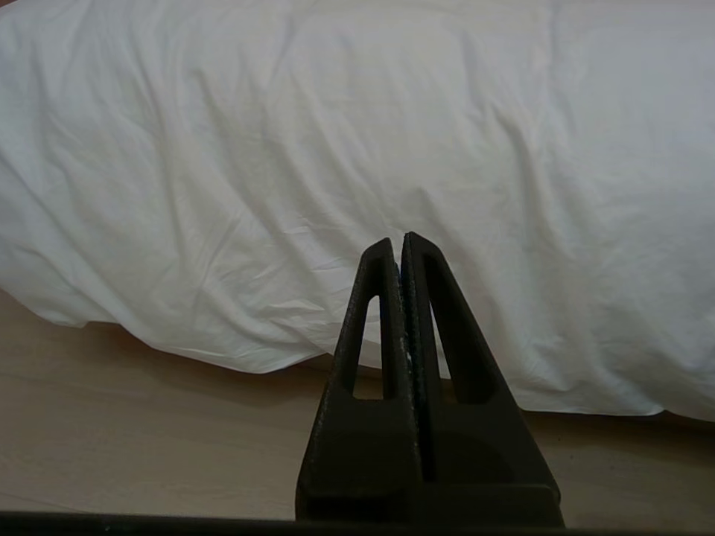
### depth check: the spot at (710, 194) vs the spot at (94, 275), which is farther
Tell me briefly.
The spot at (94, 275), by depth.

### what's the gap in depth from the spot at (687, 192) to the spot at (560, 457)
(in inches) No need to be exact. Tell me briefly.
Roughly 13 inches.

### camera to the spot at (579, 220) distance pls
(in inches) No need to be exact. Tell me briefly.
That's 18 inches.

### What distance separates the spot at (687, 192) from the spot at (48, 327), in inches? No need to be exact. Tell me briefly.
Close to 43 inches.

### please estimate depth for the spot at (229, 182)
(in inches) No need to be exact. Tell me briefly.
Close to 22 inches.

